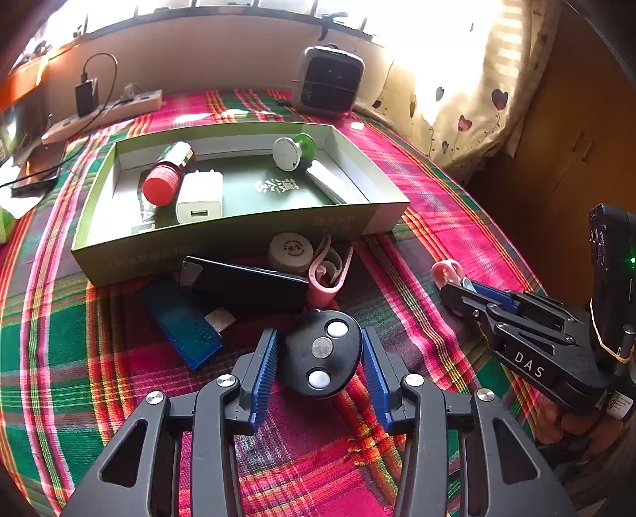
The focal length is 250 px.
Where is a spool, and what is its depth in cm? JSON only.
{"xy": [290, 151], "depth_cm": 20.7}
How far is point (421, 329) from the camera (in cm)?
15.7
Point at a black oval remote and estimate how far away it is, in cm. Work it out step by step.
Position in the image: (321, 352)
Edge pixels: (288, 333), (354, 372)
Span in the image = sqrt((354 - 288)^2 + (372 - 333)^2) = 77 px
True span ≈ 3.6 cm
Depth = focal length * true span / span in the image = 250 * 3.6 / 77 = 11.7 cm
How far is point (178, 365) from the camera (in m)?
0.104
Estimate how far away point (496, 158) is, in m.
0.696
